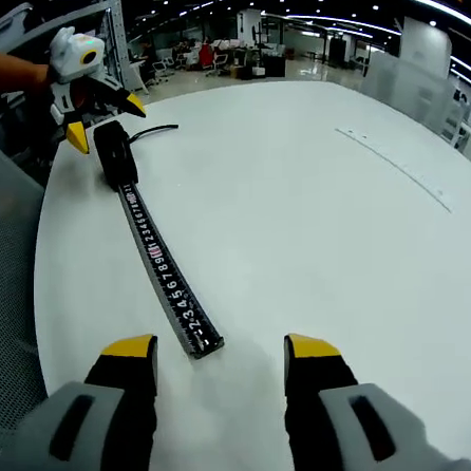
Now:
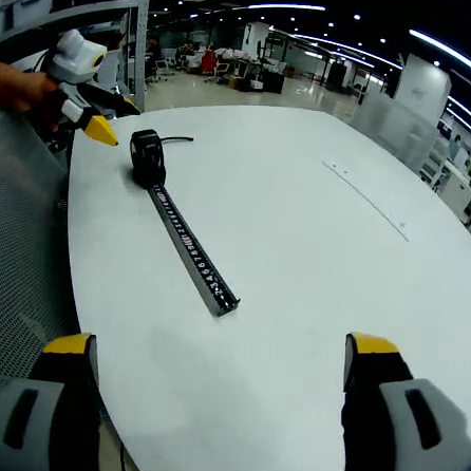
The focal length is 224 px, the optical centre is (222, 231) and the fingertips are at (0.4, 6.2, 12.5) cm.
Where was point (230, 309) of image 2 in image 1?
[212, 349]
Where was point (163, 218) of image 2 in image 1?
[130, 224]
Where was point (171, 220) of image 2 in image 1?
[138, 225]
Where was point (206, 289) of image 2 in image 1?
[176, 321]
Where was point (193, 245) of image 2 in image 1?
[163, 257]
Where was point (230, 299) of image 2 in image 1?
[211, 335]
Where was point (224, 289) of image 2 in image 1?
[202, 320]
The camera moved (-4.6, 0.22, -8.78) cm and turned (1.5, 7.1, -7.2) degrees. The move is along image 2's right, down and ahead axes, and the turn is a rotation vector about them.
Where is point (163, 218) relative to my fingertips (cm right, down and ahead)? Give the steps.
Same point in image 1: (130, 224)
Lens distortion: small
With the camera's turn undone = (130, 224) rotated by (-1.5, -7.1, 7.2) degrees = (97, 216)
Disparity in x = 97 - 163 = -66 px
Pixels from centre = 97 - 222 = -125 px
Depth = (focal length * move right - pixels from centre * move ahead) / disparity = (224 * (-4.6) - (-125) * (-8.78)) / (-66) = (-1030.4 - 1097.5) / (-66) = -2127.9 / (-66) = 32.2 cm
Right of the camera: about -8.7 cm
Down from the camera: about -2.0 cm
Offset = (right, down, depth) - fingertips = (-8.7, -2.0, 32.2) - (0.4, 6.2, 12.5) = (-9.1, -8.2, 19.7) cm
Would closing now pinch that exact spot? no
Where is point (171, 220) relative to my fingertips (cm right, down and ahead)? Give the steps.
Same point in image 1: (138, 225)
Lens distortion: small
With the camera's turn undone = (138, 225) rotated by (-1.5, -7.1, 7.2) degrees = (106, 218)
Disparity in x = 106 - 171 = -65 px
Pixels from centre = 106 - 222 = -116 px
Depth = (focal length * move right - pixels from centre * move ahead) / disparity = (224 * (-4.6) - (-116) * (-8.78)) / (-65) = (-1030.4 - 1018.48) / (-65) = -2048.88 / (-65) = 31.5 cm
Right of the camera = (x - centre x) * depth / focal length = (171 - 222) * 31.5 / 224 = -7.2 cm
Down from the camera = (y - centre y) * depth / focal length = (220 - 231) * 31.5 / 224 = -1.5 cm
Offset = (right, down, depth) - fingertips = (-7.2, -1.5, 31.5) - (0.4, 6.2, 12.5) = (-7.6, -7.7, 19.0) cm
Would closing now pinch that exact spot? no
